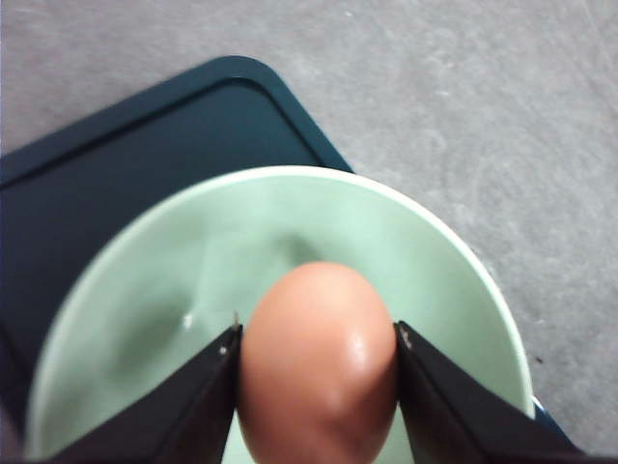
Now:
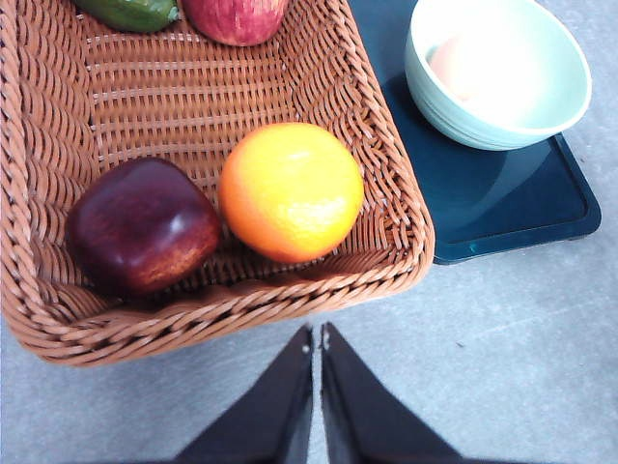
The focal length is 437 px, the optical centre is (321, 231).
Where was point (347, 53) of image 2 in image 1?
out of view
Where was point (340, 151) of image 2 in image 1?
out of view
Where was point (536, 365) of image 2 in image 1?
out of view
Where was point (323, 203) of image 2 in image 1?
out of view
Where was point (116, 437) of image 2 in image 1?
out of view
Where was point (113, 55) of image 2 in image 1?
out of view
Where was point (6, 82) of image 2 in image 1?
out of view
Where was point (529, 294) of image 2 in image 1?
out of view
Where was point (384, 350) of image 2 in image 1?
out of view
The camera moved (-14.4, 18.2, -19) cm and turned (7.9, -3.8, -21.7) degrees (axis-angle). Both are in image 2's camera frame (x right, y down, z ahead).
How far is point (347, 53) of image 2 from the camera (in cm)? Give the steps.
Match in image 1: out of view, so can't triangulate
Depth ~ 27.3 cm
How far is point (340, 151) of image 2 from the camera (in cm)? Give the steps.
Match in image 1: out of view, so can't triangulate
Depth ~ 23.0 cm
